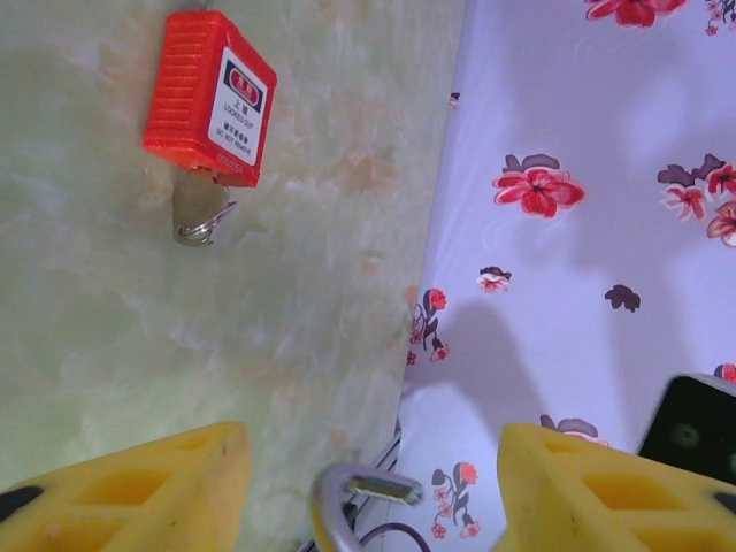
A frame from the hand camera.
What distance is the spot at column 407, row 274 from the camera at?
0.530 m
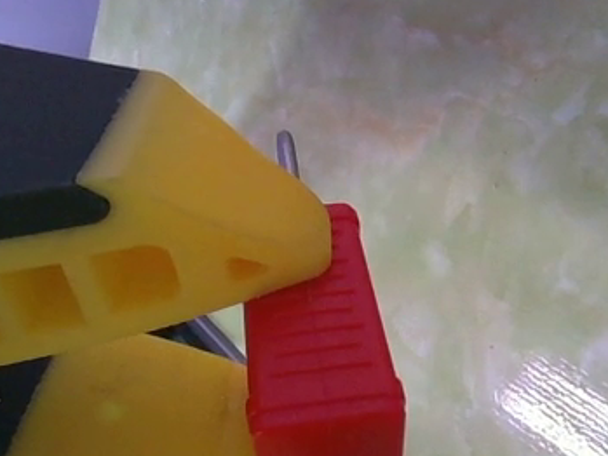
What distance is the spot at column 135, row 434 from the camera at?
0.122 m
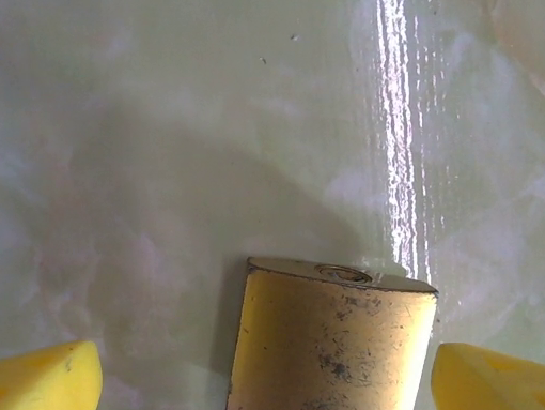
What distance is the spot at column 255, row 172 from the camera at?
0.109 m
